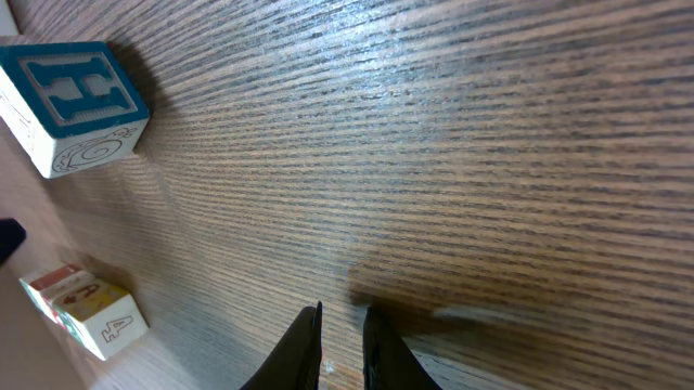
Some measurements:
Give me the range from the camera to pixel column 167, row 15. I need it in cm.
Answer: About 9.3 cm.
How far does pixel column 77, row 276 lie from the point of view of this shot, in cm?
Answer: Roughly 25.4 cm from the viewpoint.
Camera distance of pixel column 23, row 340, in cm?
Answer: 51.3 cm from the camera.
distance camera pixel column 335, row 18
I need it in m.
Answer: Roughly 0.067 m.
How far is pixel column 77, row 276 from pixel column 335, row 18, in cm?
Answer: Close to 28.5 cm.
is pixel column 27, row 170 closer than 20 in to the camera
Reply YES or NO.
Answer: YES
